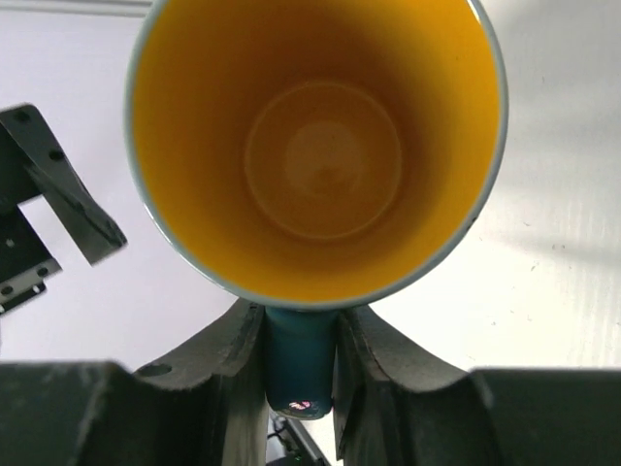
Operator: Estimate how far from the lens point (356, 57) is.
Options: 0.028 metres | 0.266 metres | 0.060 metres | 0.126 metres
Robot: 0.126 metres
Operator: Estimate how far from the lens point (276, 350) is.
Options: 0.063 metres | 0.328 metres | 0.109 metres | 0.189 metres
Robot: 0.109 metres
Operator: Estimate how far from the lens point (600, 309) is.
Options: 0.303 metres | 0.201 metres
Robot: 0.201 metres
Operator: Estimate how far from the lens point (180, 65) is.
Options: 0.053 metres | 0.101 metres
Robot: 0.101 metres
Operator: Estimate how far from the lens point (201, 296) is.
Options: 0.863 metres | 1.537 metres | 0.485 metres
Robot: 0.863 metres
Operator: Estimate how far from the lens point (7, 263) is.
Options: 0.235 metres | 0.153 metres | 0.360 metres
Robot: 0.235 metres
